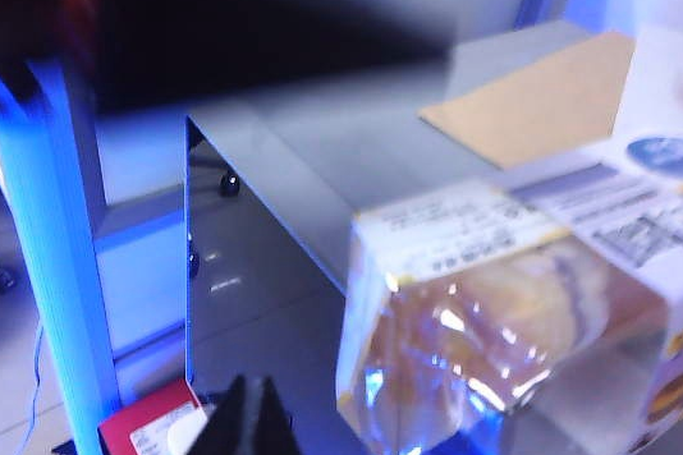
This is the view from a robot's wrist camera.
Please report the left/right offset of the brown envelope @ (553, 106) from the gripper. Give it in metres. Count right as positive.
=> +0.145
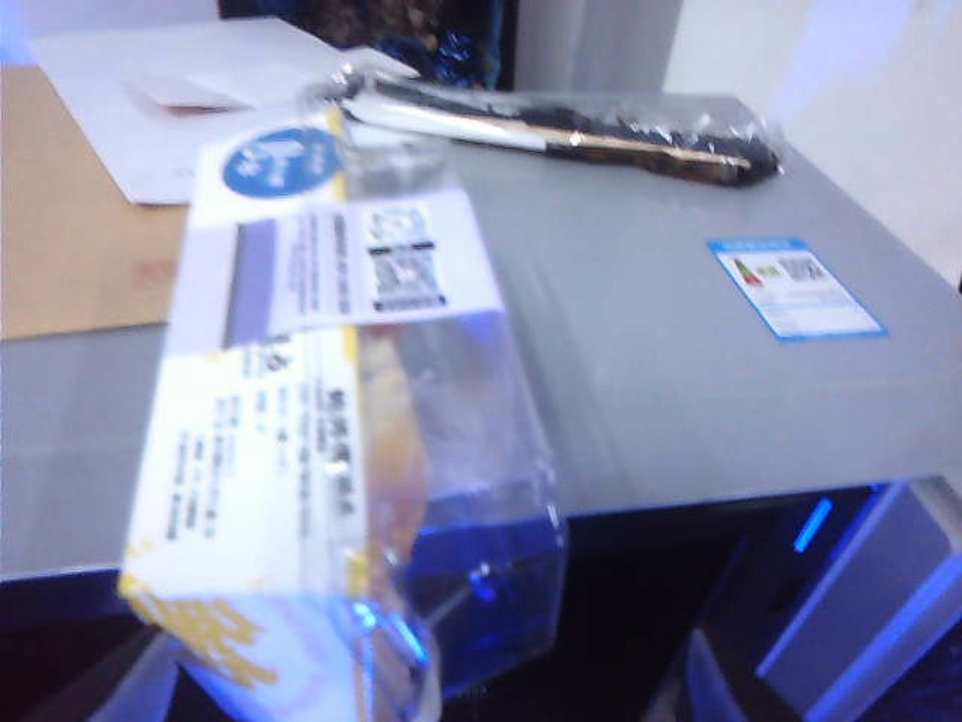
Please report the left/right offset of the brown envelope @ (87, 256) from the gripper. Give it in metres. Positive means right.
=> -0.132
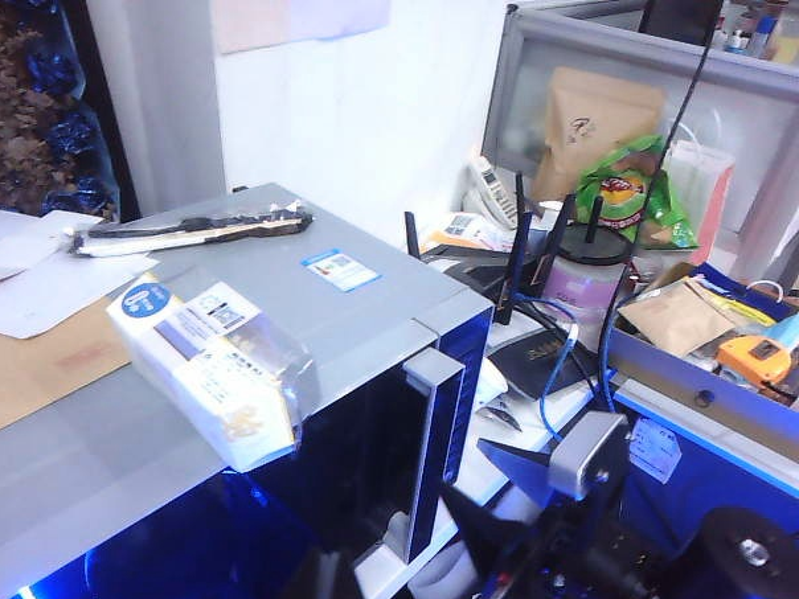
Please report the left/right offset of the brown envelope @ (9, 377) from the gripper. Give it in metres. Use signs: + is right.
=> -0.242
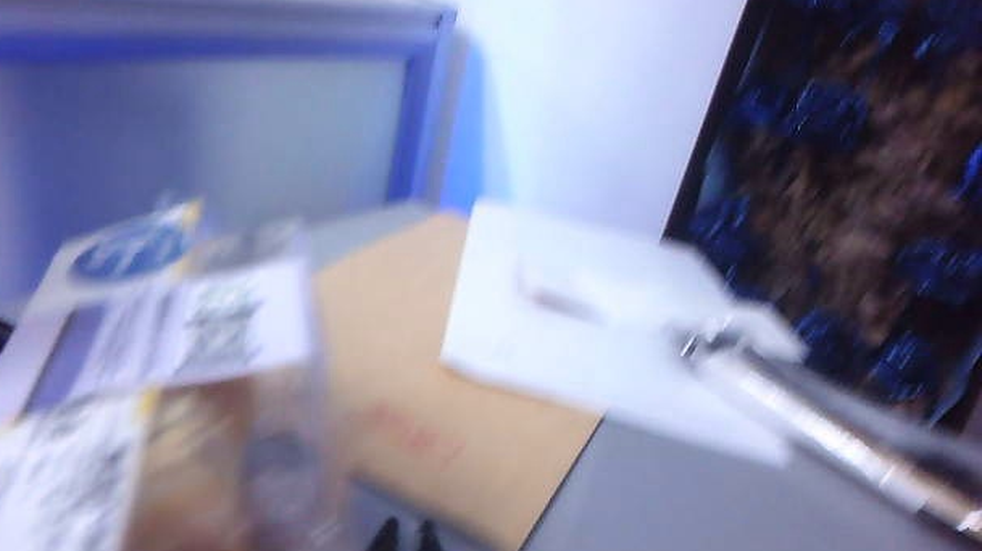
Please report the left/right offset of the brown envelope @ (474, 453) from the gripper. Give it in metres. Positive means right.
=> +0.007
